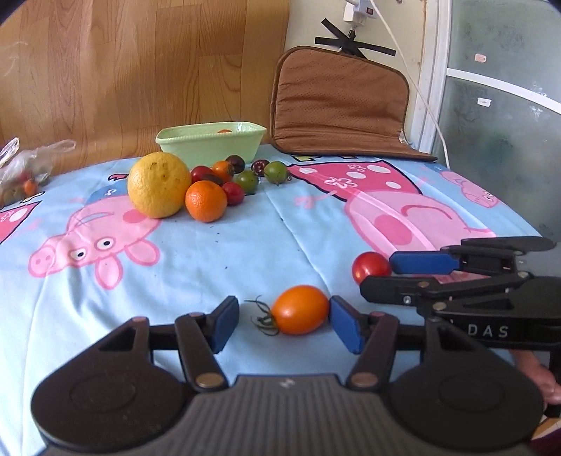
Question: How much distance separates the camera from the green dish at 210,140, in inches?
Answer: Close to 13.2 in.

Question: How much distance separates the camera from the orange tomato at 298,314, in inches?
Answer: Close to 5.5 in.

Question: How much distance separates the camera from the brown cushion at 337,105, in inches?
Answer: Close to 21.3 in.

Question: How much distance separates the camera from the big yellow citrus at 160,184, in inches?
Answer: Close to 8.4 in.

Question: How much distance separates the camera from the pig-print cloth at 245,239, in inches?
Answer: Close to 8.7 in.

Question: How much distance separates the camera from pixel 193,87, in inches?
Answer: Close to 17.4 in.

